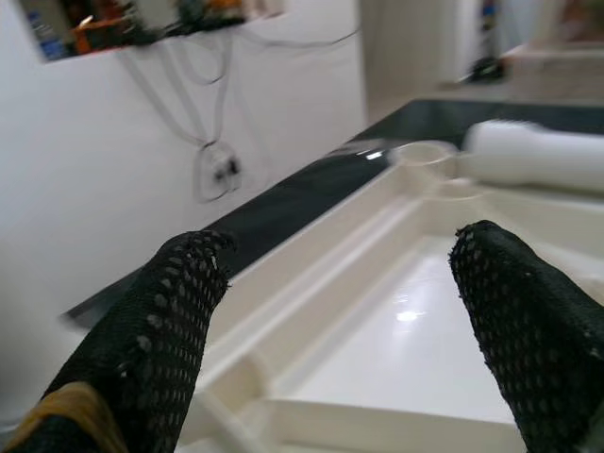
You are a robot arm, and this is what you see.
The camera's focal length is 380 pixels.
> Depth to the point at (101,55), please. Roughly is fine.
80 cm
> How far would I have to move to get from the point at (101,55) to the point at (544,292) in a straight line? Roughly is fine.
94 cm
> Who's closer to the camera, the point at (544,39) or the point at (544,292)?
the point at (544,292)
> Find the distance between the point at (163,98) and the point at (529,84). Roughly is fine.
86 cm
